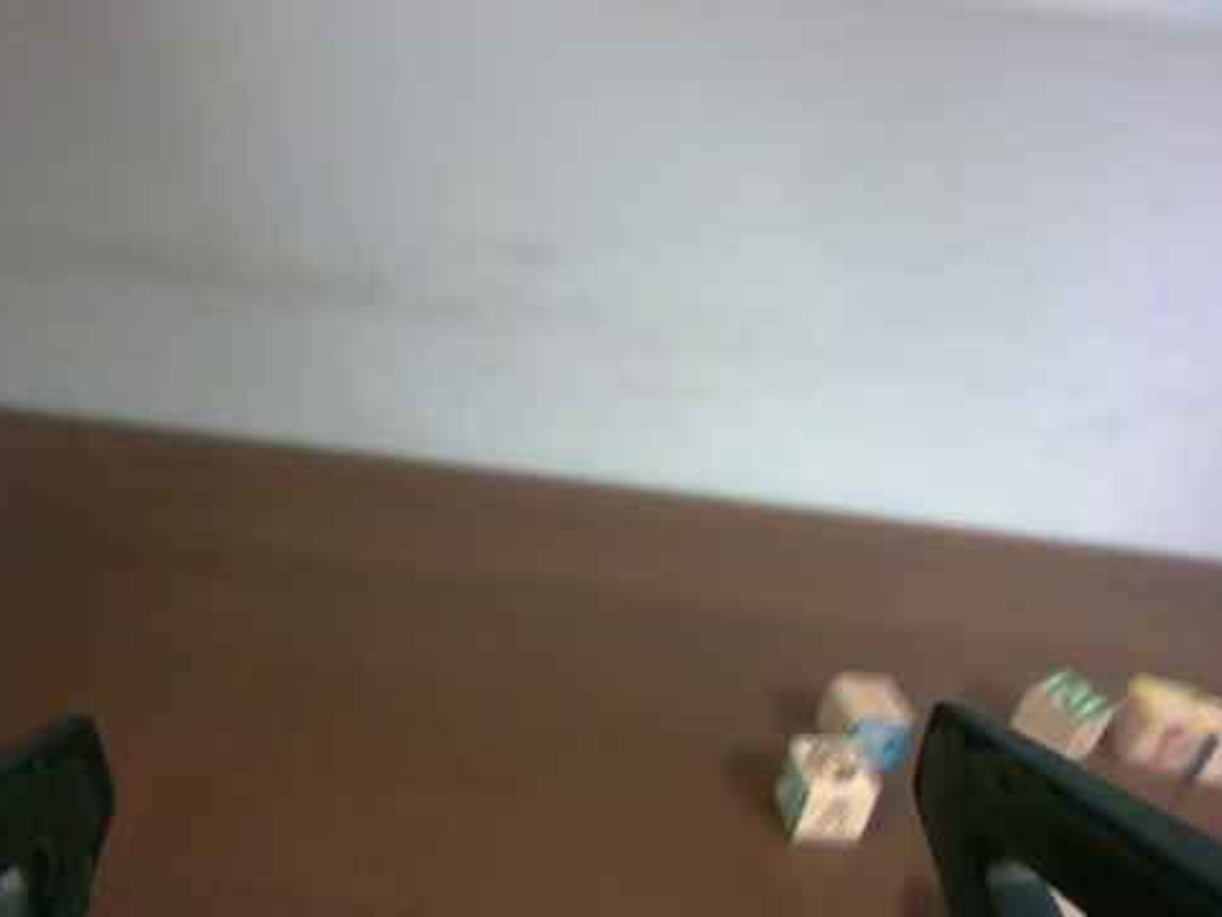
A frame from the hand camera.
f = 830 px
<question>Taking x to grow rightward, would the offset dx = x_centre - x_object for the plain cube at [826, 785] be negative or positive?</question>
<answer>negative</answer>
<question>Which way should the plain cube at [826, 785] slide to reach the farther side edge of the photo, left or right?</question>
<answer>left</answer>
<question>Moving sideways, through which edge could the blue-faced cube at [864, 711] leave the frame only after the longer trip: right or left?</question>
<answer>left</answer>
